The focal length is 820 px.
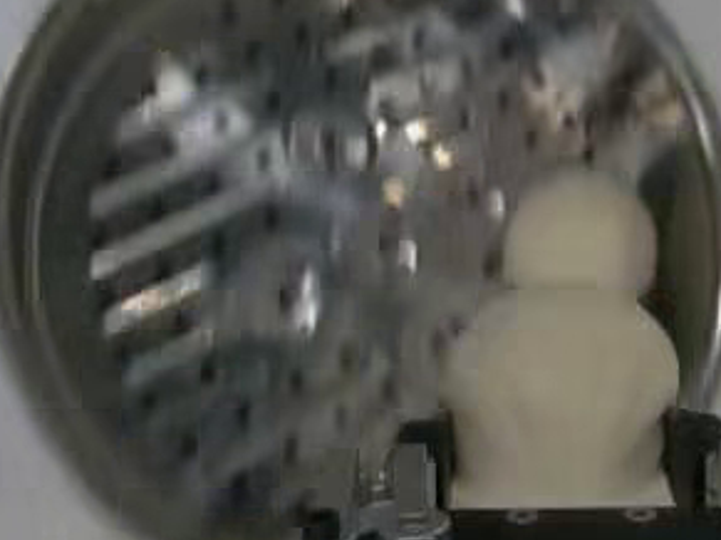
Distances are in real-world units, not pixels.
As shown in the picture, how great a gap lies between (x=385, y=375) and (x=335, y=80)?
14.0 centimetres

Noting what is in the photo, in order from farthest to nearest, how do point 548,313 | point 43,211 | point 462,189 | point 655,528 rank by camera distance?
1. point 462,189
2. point 43,211
3. point 548,313
4. point 655,528

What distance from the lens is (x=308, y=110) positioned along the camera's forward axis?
15.33 inches

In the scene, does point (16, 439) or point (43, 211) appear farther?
point (16, 439)

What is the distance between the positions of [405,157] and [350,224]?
4.2 cm

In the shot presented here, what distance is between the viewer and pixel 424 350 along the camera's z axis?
381 millimetres

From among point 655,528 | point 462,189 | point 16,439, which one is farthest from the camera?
point 16,439

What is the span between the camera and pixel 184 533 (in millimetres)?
331

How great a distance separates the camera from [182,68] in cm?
38.1

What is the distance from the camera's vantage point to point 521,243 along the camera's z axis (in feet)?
1.246

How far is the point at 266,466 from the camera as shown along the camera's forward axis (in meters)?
0.363

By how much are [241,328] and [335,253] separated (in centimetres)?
5.2

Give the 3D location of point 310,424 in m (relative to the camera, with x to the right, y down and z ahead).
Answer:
(-0.020, 0.067, 0.369)

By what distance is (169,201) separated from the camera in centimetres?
37.1

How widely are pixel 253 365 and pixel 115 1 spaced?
15.9cm

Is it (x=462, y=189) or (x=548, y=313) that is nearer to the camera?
(x=548, y=313)

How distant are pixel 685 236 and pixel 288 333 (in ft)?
0.617

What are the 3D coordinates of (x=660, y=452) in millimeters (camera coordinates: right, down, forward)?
(84, 52, 220)

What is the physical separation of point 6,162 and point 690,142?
0.915 ft

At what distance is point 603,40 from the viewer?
1.239 feet

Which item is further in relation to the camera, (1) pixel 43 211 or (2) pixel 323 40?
(2) pixel 323 40

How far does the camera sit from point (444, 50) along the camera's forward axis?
40.3 cm

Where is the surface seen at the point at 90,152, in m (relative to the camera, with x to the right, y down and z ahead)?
(-0.109, -0.049, 0.365)
